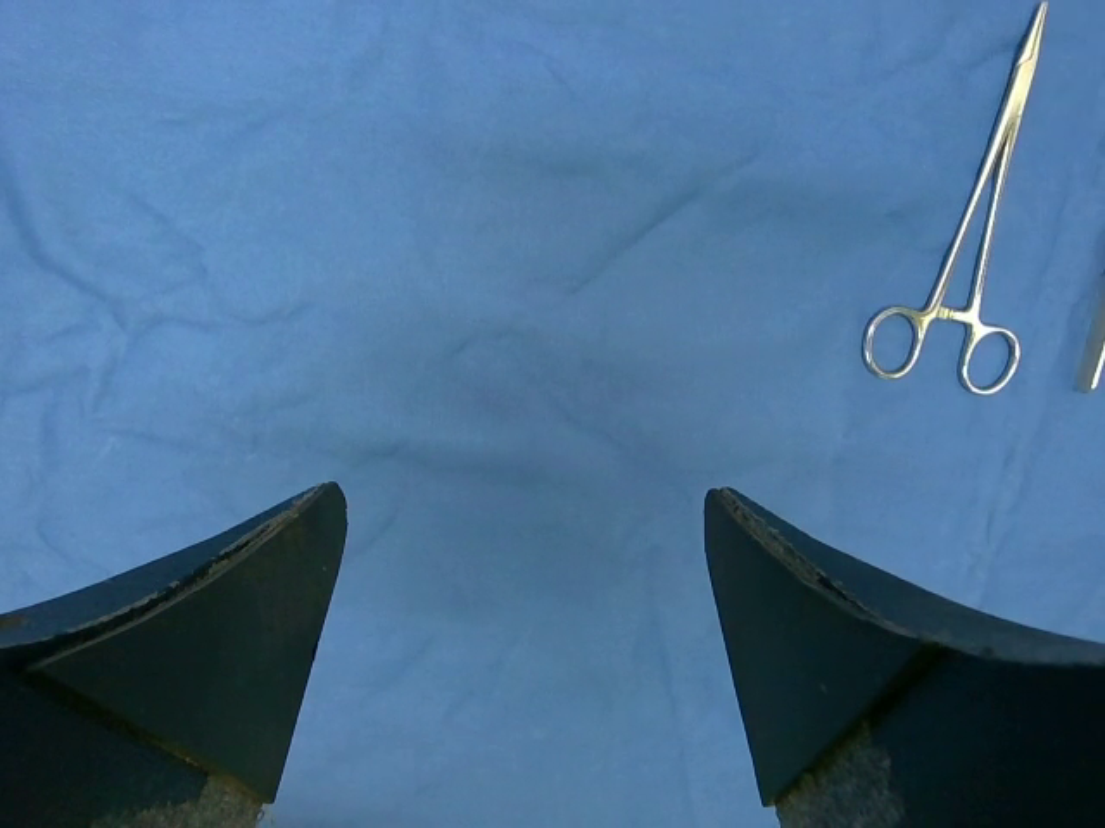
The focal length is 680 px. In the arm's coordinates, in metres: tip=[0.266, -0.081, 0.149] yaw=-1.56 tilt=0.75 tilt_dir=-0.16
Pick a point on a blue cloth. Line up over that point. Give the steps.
Blue cloth: pixel (530, 271)
Going straight down, the gripper lands at: (492, 415)
Gap right in the image ≈ 0.016 m
Gap up in the image ≈ 0.058 m
Image right, in the arm's axes = (cos(yaw), sin(yaw)) = (cos(-1.56), sin(-1.56)) = (0.011, -1.000)
Image up, in the arm's axes = (-sin(yaw), cos(yaw)) = (1.000, 0.011)
Move = gap right · image right + gap up · image up = 0.016 · (0.011, -1.000) + 0.058 · (1.000, 0.011) = (0.058, -0.015) m
New position = tip + move = (0.266, -0.081) + (0.058, -0.015) = (0.324, -0.096) m
Distance to move = √(0.058² + (-0.015)²) = 0.060 m
Lined up before the move (within 0.02 m)? 0.060 ≥ 0.02, so no
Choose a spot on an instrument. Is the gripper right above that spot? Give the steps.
Instrument: pixel (995, 163)
Going straight down, the gripper lands at: (492, 415)
Gap right in the image ≈ 0.214 m
Gap up in the image ≈ 0.106 m
Image right, in the arm's axes = (cos(yaw), sin(yaw)) = (cos(-1.56), sin(-1.56)) = (0.011, -1.000)
Image up, in the arm's axes = (-sin(yaw), cos(yaw)) = (1.000, 0.011)
Move = gap right · image right + gap up · image up = 0.214 · (0.011, -1.000) + 0.106 · (1.000, 0.011) = (0.108, -0.213) m
New position = tip + move = (0.266, -0.081) + (0.108, -0.213) = (0.374, -0.294) m
Distance to move = √(0.108² + (-0.213)²) = 0.239 m
Lined up (within 0.02 m)? 0.239 ≥ 0.02, so no
